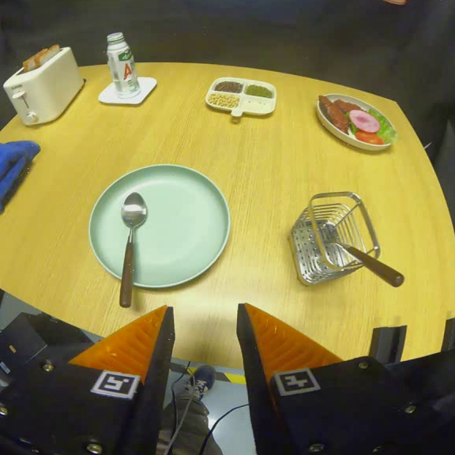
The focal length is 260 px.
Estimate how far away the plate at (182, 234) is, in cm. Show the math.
True span: about 20.4 cm
Edges: (89, 226), (229, 226)
Span in pixels = 229 - 89 = 140 px
Depth = focal length * true span / span in pixels = 260 * 20.4 / 140 = 37.9 cm
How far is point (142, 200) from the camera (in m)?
0.391
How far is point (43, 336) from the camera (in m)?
0.598
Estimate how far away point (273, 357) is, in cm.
8.5
